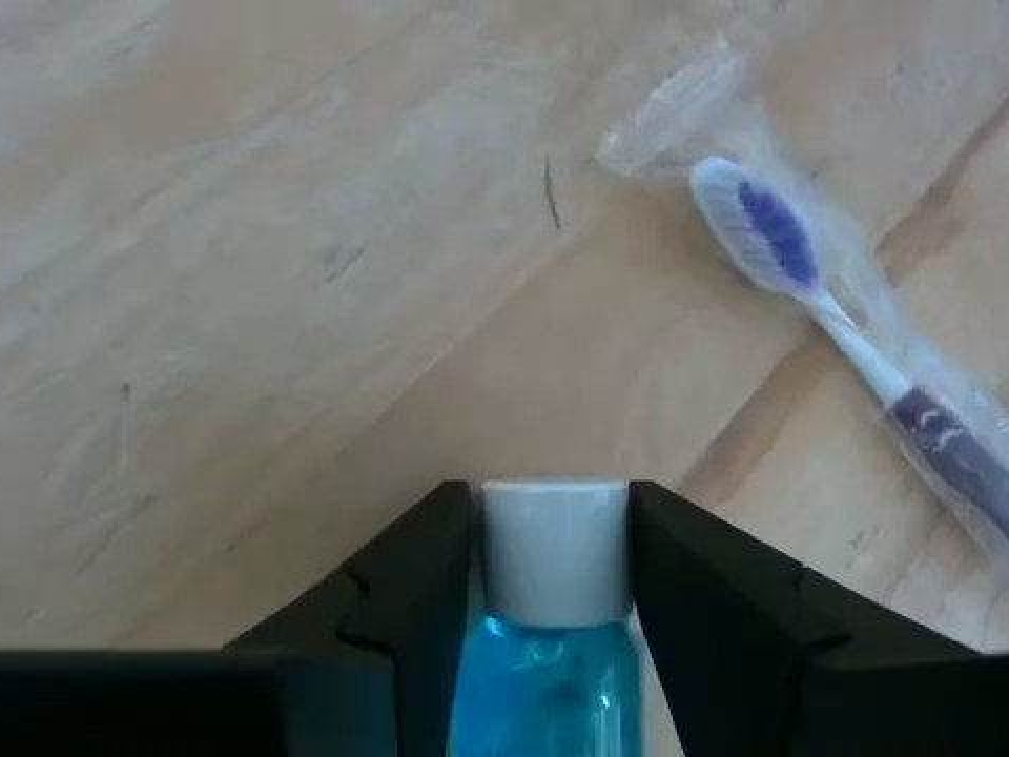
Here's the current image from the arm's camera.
Q1. Tell me the width of the white cap at (556, 551) in the real world. (Unit: cm) A rough figure will do.
A1. Approximately 2 centimetres.

Q2. Distance of the wrapped toothbrush at (915, 400) relative to the white cap at (556, 551) in cm? A rough figure will do.
A2. Approximately 8 centimetres.

Q3. Compare the depth of the white cap at (556, 551) and the wrapped toothbrush at (915, 400). Which is farther?
A3. The wrapped toothbrush.

